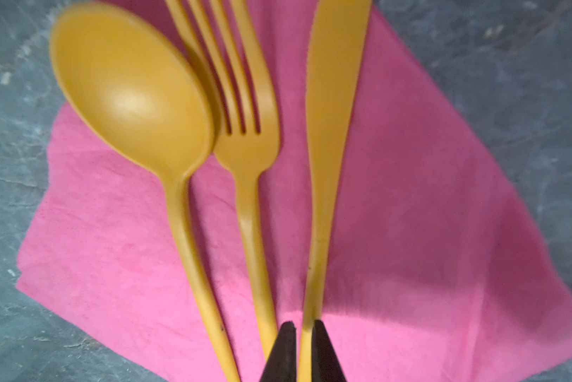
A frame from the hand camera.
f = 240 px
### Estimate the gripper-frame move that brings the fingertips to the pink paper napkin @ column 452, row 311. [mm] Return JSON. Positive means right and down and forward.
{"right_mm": 58, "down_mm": -12, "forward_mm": 1}

